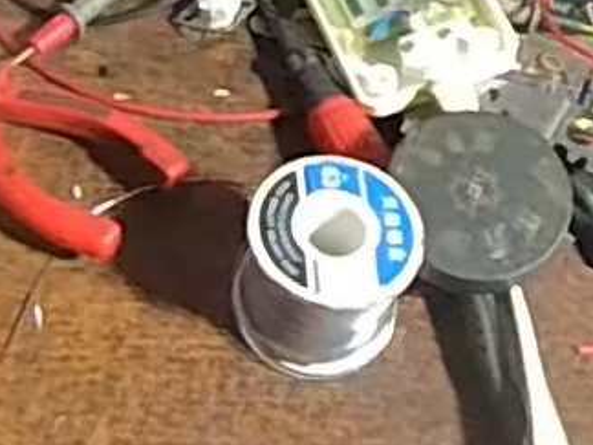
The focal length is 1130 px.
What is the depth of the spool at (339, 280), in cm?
36.1
